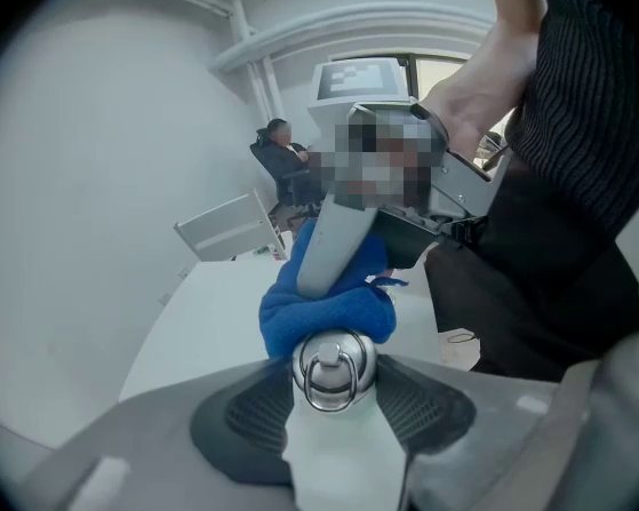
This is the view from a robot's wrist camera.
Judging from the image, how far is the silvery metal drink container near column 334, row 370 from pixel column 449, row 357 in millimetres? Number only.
1004

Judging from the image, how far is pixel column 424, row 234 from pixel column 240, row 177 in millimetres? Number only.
2051

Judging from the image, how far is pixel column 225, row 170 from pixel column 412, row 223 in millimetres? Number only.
1923

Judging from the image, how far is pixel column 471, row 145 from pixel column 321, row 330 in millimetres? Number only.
191

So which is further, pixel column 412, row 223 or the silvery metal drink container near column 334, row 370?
pixel column 412, row 223

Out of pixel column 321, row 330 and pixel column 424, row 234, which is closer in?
pixel column 321, row 330

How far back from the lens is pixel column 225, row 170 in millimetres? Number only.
1549

